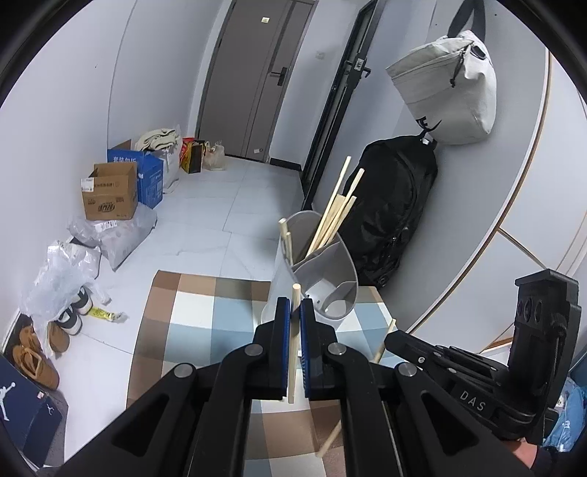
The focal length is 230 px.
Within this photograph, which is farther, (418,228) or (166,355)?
(418,228)

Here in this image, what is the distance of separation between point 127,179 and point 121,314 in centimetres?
54.1

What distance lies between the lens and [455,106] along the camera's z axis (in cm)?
27.0

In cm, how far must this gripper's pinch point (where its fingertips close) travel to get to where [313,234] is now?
17.1

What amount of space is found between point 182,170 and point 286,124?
1.170 m

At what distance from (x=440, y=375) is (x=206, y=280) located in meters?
0.357

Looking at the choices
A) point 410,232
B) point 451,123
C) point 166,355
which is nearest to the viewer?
point 166,355

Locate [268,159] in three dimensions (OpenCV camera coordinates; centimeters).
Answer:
(-27.8, -99.8, 234.6)

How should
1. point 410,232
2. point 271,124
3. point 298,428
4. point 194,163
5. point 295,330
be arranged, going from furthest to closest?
point 271,124 → point 194,163 → point 410,232 → point 298,428 → point 295,330

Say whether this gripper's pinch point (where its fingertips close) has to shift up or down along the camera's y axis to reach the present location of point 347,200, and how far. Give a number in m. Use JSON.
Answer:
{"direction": "up", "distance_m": 0.098}

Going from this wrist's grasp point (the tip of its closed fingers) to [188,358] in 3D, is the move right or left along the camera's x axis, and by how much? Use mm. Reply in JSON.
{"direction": "left", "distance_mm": 137}

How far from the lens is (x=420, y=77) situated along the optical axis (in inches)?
10.30

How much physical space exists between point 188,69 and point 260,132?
41.35 inches

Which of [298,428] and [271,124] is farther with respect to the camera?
[271,124]

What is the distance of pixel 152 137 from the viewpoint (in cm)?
101.9

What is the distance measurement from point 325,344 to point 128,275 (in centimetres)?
97.3

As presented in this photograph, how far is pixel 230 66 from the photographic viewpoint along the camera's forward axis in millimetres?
1654

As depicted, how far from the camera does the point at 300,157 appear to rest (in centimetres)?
235.0

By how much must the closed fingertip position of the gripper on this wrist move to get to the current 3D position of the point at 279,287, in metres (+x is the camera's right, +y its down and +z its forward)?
(-0.015, 0.006, 0.117)

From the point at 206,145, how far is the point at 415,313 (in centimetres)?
190.1

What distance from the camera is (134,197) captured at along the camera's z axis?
86.3 centimetres

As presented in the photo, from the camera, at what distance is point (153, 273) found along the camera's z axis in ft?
2.687

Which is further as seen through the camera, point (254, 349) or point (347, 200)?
point (347, 200)

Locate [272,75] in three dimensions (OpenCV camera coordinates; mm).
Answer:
(-205, -1750, 1766)

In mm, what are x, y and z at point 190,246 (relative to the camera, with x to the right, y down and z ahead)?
(-497, -21, 1019)

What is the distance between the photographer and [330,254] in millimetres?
297

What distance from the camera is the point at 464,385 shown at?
86 mm
